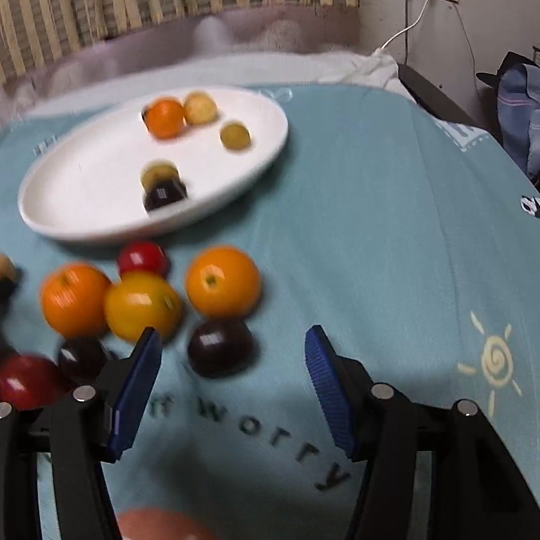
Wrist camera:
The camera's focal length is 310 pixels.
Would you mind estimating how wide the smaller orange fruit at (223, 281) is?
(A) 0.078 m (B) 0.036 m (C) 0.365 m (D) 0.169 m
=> (B)
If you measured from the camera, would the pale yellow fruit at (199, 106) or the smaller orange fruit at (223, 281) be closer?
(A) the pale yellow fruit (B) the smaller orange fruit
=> (B)
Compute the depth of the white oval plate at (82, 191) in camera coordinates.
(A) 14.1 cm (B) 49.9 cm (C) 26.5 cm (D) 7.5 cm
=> (C)
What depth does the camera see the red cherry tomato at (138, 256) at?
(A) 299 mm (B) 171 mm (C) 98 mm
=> (B)
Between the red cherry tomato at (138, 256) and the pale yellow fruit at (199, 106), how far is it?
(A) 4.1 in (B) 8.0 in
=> (B)
